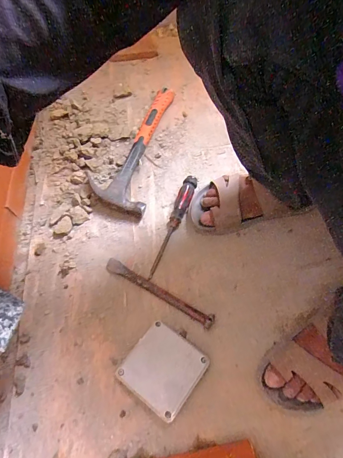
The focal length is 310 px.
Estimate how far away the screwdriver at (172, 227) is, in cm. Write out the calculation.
Opposite edges: (192, 175), (150, 279)
Actual size across the view ≈ 20.7 cm
Size in pixels = √((192 - 150)² + (279 - 175)²) = 112 px
Distance = focal length · actual size / size in pixels = 310 · 20.7 / 112 = 57.3 cm
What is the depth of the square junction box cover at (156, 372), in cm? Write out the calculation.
Opposite edges: (188, 340), (141, 401)
Actual size across the view ≈ 11.5 cm
Size in pixels = √((188 - 141)² + (401 - 340)²) = 77 px
Distance = focal length · actual size / size in pixels = 310 · 11.5 / 77 = 46.3 cm
